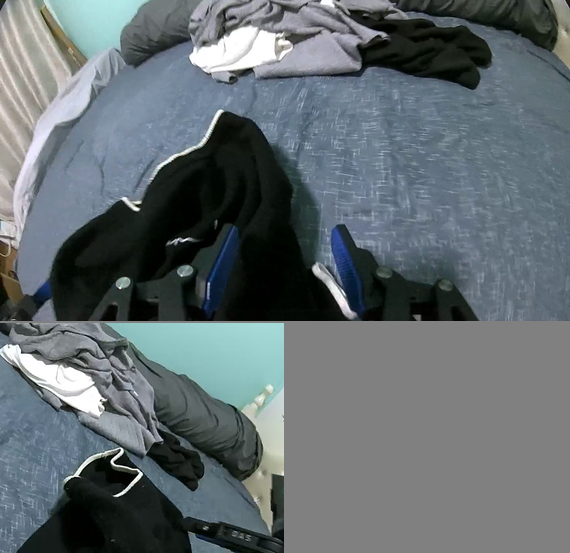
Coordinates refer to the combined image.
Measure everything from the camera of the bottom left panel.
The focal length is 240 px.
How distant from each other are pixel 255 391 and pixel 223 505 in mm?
909

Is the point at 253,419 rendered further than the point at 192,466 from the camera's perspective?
Yes

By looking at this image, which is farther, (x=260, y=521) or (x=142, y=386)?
(x=260, y=521)

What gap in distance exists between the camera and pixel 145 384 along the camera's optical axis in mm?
860

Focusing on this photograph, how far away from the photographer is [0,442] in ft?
0.930

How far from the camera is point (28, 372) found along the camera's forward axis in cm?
47.9

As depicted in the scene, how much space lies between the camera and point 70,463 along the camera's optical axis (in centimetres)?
36.7

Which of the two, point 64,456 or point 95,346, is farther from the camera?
point 95,346

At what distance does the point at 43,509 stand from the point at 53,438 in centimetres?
16.6

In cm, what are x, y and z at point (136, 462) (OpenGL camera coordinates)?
(-1.3, -5.9, -55.2)

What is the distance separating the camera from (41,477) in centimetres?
29.4

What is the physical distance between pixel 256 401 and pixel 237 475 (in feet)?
1.784

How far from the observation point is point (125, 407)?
62.7 cm

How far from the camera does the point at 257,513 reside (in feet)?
3.272

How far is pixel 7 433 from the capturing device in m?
0.309

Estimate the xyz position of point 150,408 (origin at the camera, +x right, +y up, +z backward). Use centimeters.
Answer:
(3.3, 10.8, -86.4)

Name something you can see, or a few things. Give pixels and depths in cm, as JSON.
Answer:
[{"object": "rolled dark grey duvet", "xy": [194, 409], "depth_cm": 102.3}]

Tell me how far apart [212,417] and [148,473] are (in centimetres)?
63.4
